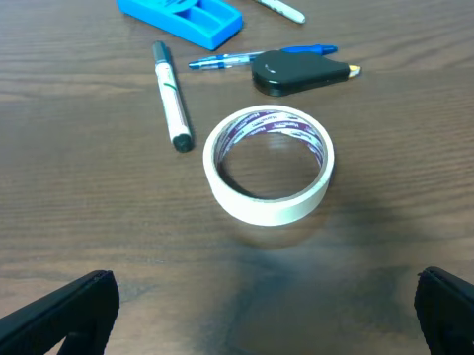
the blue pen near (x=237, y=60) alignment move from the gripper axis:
2.6 centimeters left / 4.5 centimeters up.
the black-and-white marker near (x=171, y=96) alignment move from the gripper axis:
7.8 centimeters left / 2.1 centimeters up.
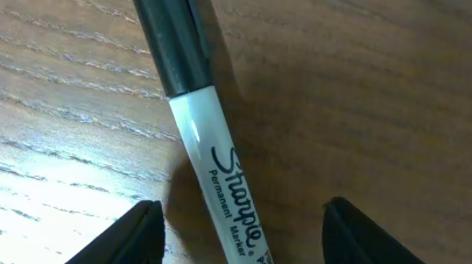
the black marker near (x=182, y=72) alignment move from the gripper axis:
1.4 centimeters left / 3.6 centimeters up.
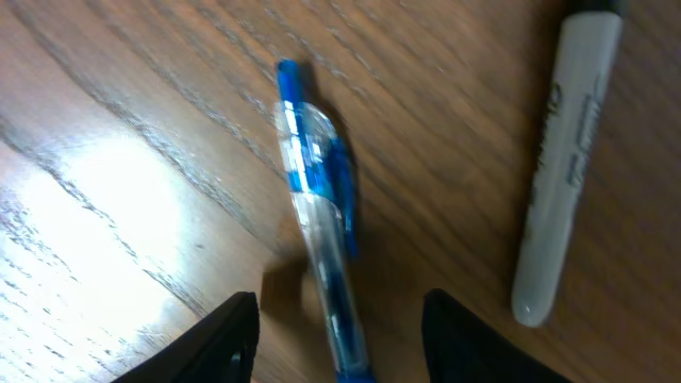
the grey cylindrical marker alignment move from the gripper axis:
6.1 centimeters right / 4.0 centimeters up.
